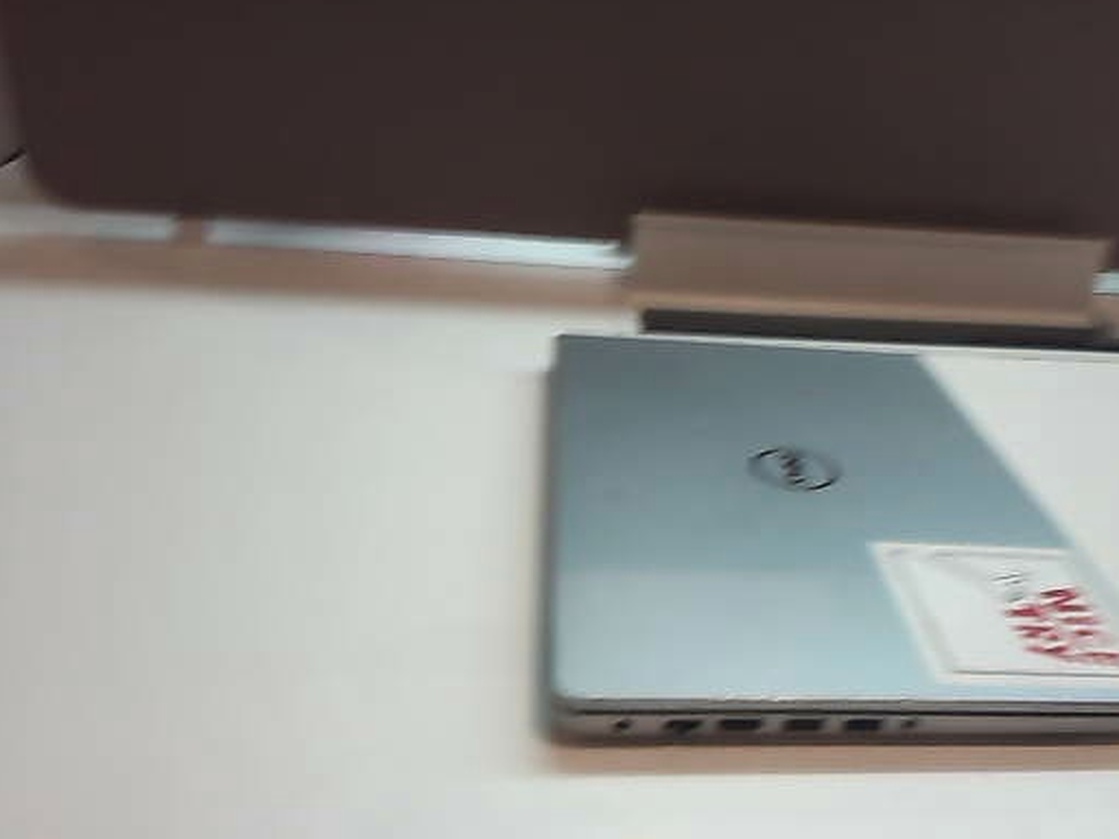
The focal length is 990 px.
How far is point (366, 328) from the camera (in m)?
0.623
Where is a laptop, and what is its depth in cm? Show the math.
Pixel: (794, 553)
Endpoints: (547, 539), (1067, 539)
Size in pixels = 1067 − 547 = 520 px
True size ≈ 22.7 cm
Distance from the camera = focal length × true size / size in pixels = 990 × 22.7 / 520 = 43.2 cm
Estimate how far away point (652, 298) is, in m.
0.735
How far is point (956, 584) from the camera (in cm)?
39.8
